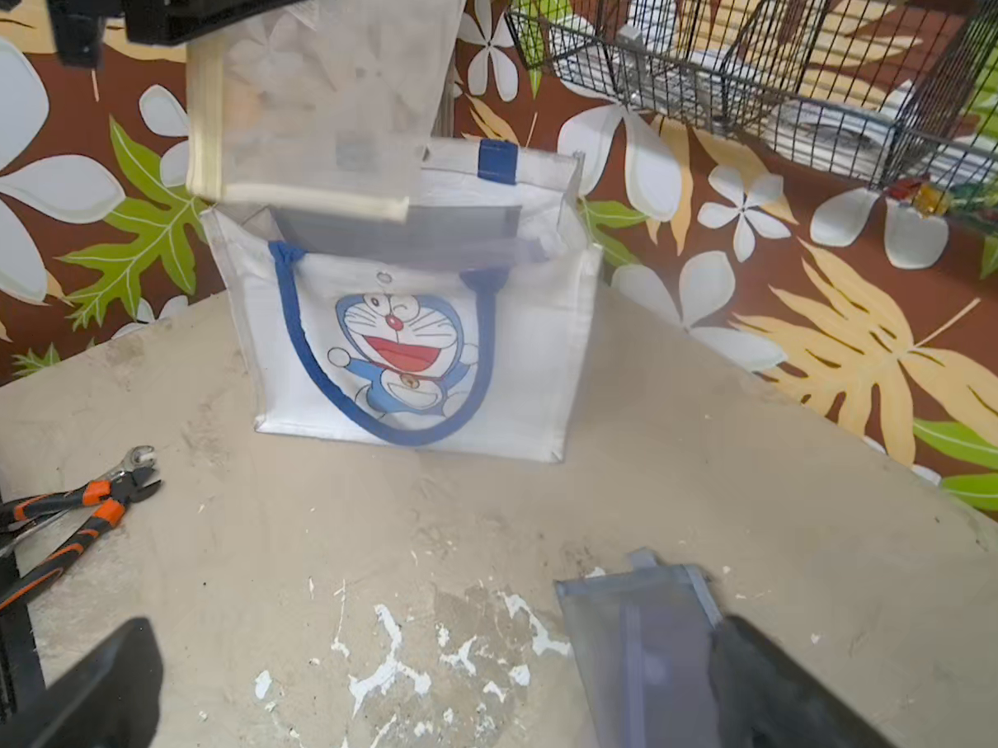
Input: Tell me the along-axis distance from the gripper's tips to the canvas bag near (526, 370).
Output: 36.2 centimetres ahead.
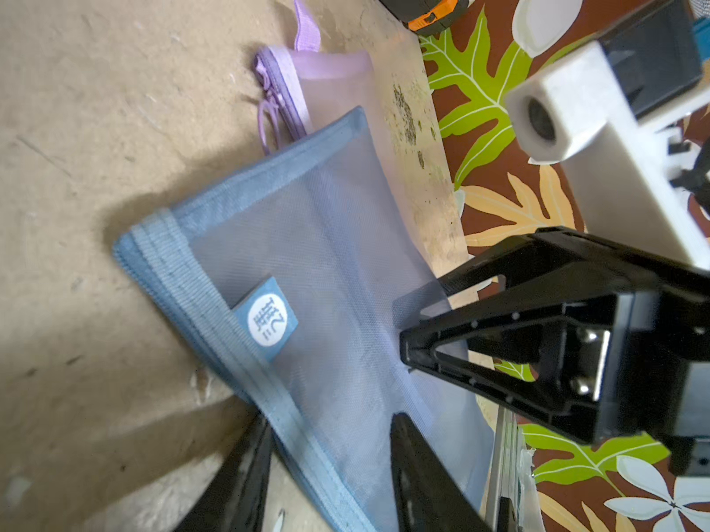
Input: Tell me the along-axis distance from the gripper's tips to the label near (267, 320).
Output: 1.9 centimetres ahead.
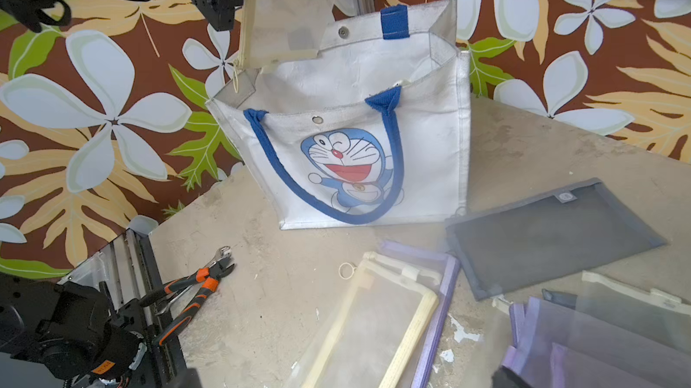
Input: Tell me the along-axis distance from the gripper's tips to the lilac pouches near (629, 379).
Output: 10.8 centimetres ahead.
